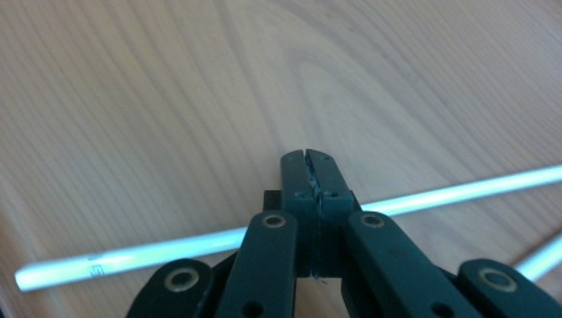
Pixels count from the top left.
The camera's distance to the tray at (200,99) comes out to 0.122 m.
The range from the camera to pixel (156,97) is 0.123 m.
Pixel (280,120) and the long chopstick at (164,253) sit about 0.070 m from each other.
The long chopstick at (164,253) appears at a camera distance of 0.113 m.
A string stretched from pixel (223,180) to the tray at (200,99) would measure 0.036 m.
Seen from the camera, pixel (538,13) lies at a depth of 0.118 m.
